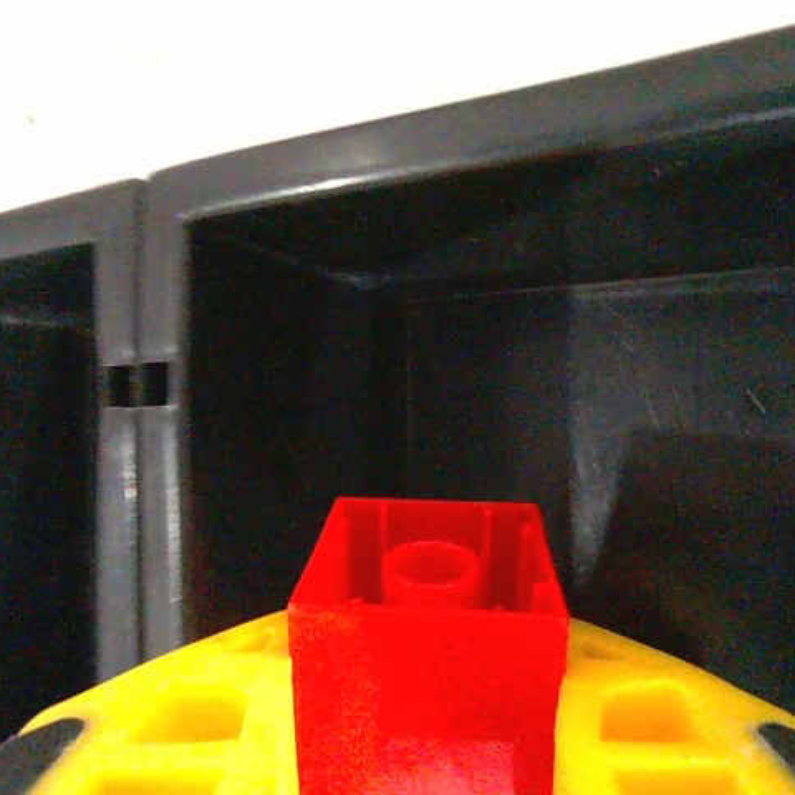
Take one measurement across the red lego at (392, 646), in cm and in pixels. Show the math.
True size ≈ 2.9 cm
Opposite edges: (290, 646), (565, 646)
Size in pixels = 565 - 290 = 275 px
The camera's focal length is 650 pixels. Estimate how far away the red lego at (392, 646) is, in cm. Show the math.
Depth = focal length · true size / size in pixels = 650 · 2.9 / 275 = 6.9 cm
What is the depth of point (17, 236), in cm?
12.0
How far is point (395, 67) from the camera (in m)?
0.17
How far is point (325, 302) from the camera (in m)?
0.14
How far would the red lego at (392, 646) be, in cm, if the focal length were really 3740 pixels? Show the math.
Depth = focal length · true size / size in pixels = 3740 · 2.9 / 275 = 39.4 cm
